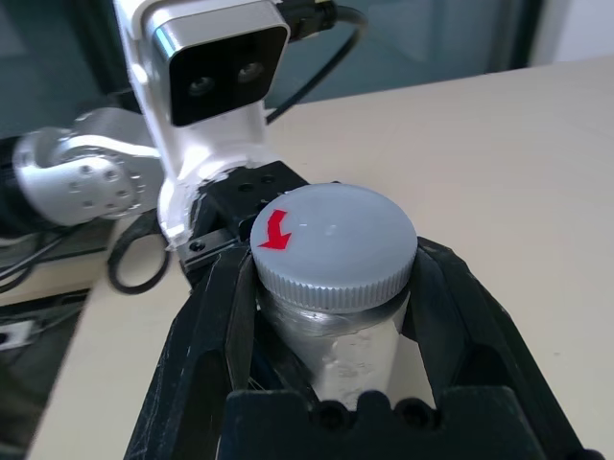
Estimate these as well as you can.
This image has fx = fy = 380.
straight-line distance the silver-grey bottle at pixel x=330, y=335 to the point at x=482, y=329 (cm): 4.7
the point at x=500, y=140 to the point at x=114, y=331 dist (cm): 47.4
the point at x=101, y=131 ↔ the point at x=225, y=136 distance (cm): 8.3
